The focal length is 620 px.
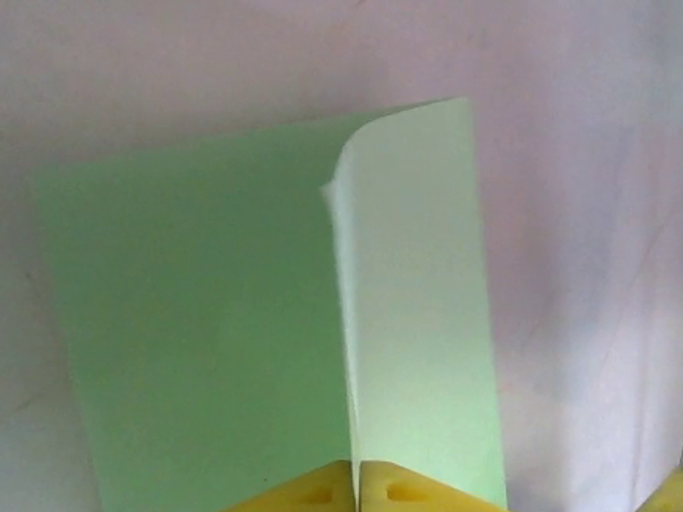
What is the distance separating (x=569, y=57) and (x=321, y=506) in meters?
0.206

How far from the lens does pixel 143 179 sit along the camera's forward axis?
105 mm

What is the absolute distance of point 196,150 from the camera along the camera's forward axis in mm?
113

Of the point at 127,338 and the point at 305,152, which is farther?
the point at 305,152

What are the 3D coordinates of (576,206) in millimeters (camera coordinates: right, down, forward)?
(100, -21, 263)

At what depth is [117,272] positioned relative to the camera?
0.342ft

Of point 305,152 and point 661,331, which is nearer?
point 305,152

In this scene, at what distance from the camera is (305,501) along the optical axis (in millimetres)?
78

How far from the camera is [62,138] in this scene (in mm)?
95

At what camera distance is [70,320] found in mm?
101

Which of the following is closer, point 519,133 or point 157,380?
point 157,380

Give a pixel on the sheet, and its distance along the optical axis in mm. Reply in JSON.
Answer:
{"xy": [241, 313], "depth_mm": 120}

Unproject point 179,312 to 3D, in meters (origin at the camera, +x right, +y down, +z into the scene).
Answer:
(-0.029, 0.010, 0.112)

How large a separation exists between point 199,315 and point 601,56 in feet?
0.707

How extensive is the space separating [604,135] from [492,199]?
0.103 meters

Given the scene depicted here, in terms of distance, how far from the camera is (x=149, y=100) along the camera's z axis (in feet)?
0.344

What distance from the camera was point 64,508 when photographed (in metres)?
0.106

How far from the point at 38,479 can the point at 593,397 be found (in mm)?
303
